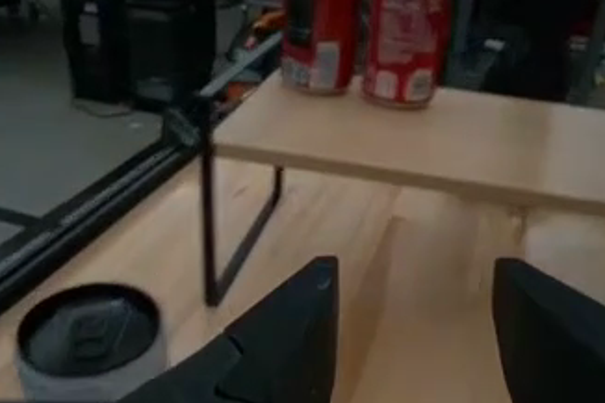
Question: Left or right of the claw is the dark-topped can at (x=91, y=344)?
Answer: left

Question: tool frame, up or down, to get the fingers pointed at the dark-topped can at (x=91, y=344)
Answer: down

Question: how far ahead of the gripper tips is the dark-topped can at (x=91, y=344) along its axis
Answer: ~9.8 centimeters

